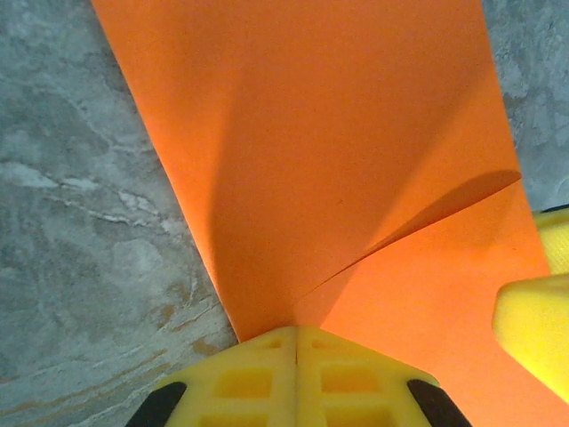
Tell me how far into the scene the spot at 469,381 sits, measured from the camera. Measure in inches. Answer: Roughly 5.3 inches.
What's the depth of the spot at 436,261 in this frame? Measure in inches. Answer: Roughly 4.4 inches.
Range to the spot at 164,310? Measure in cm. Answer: Roughly 7.4 centimeters.
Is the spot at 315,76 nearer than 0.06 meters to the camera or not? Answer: No.
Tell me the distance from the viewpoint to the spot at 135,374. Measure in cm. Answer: Roughly 7.4 centimeters.
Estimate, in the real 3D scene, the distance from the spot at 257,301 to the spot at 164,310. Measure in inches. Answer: Roughly 0.8 inches.
